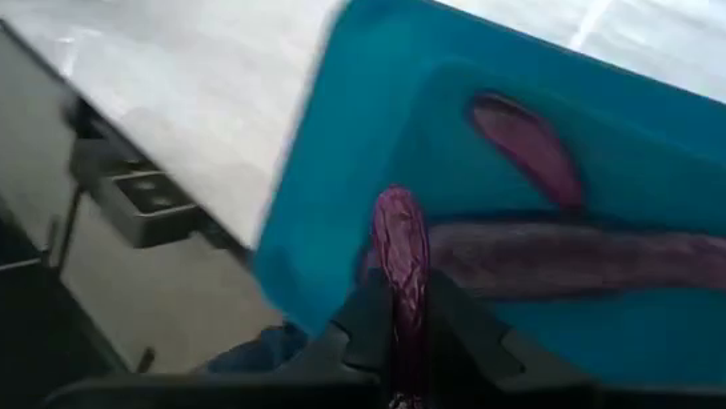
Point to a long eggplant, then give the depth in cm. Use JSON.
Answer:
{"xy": [609, 256], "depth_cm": 14.6}

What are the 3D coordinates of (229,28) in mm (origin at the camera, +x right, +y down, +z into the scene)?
(-81, -107, 264)

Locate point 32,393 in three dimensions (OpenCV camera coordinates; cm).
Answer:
(-132.3, 75.8, 172.2)

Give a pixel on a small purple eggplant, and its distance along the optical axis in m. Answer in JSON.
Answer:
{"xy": [400, 256], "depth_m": 0.100}

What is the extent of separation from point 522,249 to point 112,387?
14.7 centimetres

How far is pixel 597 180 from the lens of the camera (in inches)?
6.79

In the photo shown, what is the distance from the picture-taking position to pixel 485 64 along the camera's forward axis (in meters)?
0.19

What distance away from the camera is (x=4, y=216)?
7.933 feet

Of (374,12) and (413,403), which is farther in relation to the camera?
(374,12)

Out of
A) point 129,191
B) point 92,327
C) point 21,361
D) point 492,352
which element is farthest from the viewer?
point 92,327

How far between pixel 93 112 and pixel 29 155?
2.45 metres

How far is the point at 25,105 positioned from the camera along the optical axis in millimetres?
2211

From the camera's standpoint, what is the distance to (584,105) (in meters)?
0.17

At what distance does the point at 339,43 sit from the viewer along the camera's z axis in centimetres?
15.7

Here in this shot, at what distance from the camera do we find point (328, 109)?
0.17 meters

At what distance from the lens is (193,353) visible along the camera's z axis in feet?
5.39

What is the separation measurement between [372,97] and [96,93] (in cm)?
27.1

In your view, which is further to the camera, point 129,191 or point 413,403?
point 129,191

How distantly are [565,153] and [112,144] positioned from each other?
0.33m
